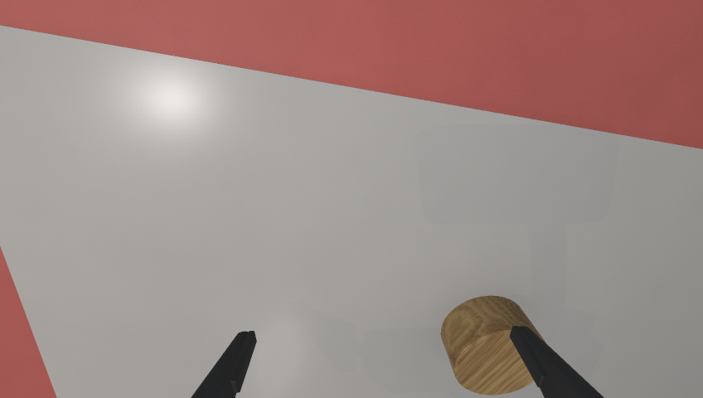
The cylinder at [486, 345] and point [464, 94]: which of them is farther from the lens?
The cylinder at [486, 345]
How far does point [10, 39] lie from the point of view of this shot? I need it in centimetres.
About 10.4 centimeters
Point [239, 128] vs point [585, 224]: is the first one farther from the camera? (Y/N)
N
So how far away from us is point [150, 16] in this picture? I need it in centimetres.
About 10.3 centimeters
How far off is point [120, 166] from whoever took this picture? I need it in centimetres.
About 12.4 centimeters
